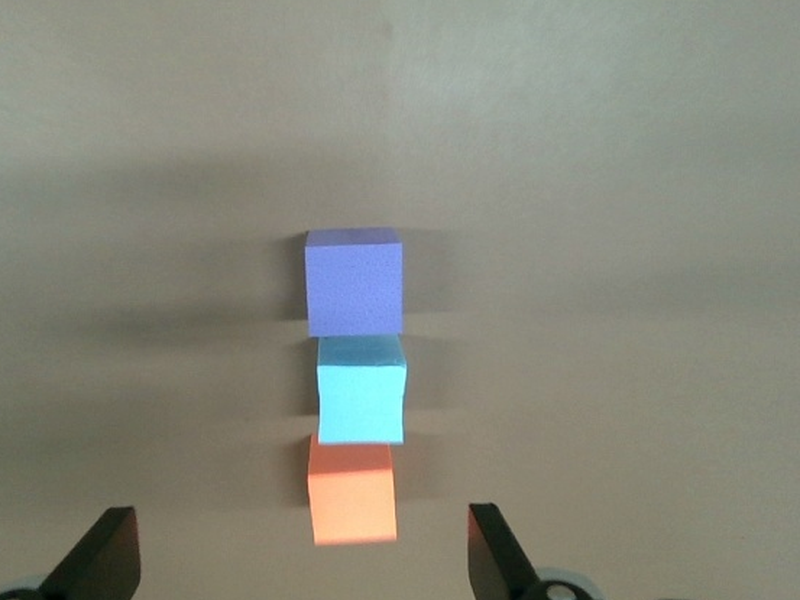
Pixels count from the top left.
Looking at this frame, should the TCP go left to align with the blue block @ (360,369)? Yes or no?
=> No
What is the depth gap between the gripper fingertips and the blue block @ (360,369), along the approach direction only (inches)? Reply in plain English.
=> Along the gripper's pointing direction, the blue block @ (360,369) lies ahead of the fingertips by 8.2in.
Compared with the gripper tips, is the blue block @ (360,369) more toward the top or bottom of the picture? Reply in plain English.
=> The blue block @ (360,369) is closer to the top edge than the gripper tips.
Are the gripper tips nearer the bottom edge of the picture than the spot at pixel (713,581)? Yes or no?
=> No.
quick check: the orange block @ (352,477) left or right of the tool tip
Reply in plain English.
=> Compared with the jaws, the orange block @ (352,477) is off to the right.
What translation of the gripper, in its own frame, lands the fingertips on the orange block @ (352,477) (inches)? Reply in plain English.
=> Measured from the fingertips in the tool frame, the orange block @ (352,477) lies 0.8in right, 3.4in down and 8.9in forward.
